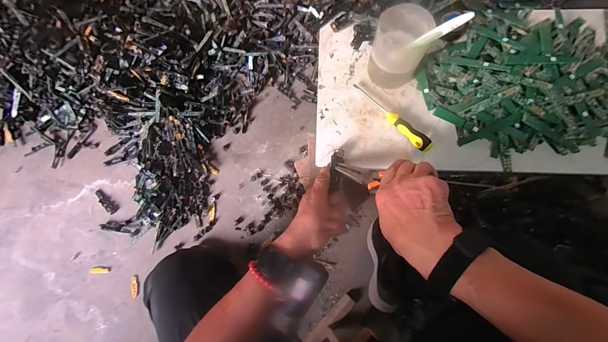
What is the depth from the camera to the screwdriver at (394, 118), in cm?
42.7
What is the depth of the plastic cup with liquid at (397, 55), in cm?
40.3
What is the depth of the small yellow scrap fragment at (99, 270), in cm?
84.7
